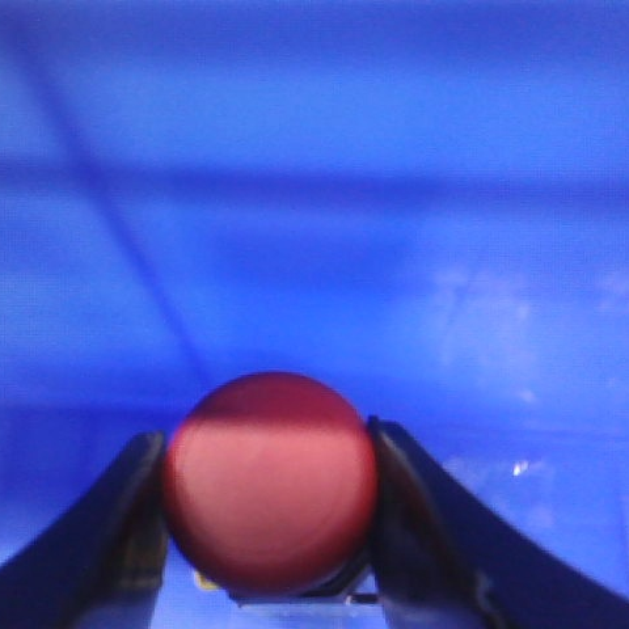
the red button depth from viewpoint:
10 cm.
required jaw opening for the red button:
3 cm.
